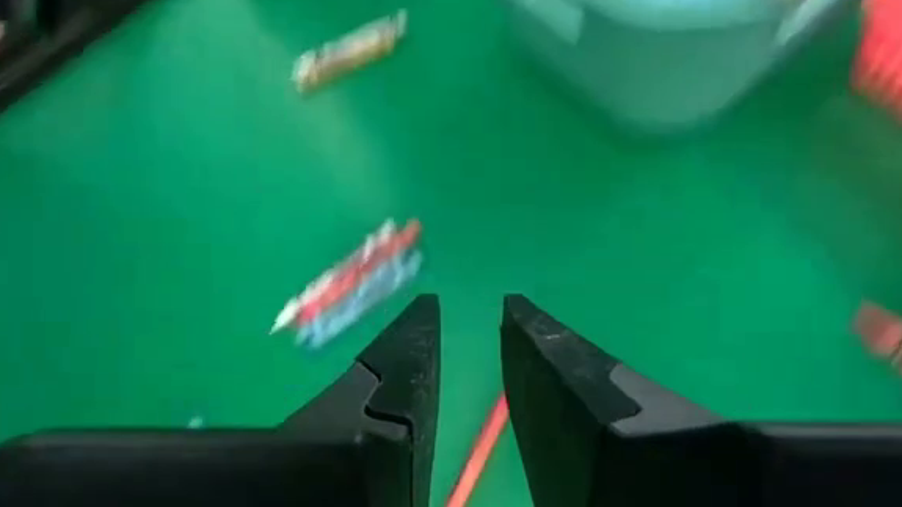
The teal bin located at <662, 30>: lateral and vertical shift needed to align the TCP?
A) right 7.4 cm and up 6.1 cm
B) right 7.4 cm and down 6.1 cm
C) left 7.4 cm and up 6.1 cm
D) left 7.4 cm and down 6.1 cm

A

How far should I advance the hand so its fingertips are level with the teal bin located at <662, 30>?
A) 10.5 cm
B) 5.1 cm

A

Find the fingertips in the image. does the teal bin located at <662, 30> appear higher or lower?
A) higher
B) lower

A

